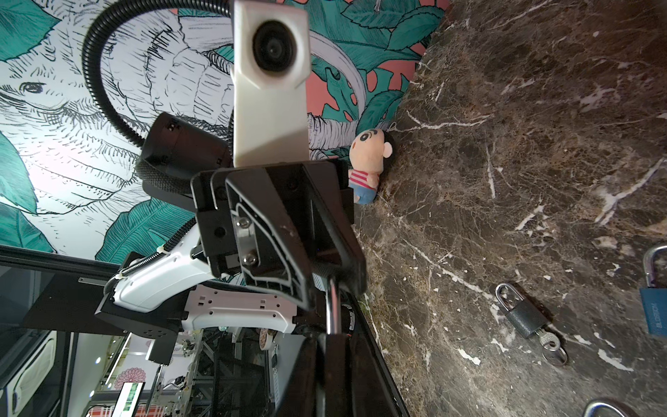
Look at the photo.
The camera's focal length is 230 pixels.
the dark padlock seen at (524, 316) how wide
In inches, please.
1.2
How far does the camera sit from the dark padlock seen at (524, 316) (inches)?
10.4
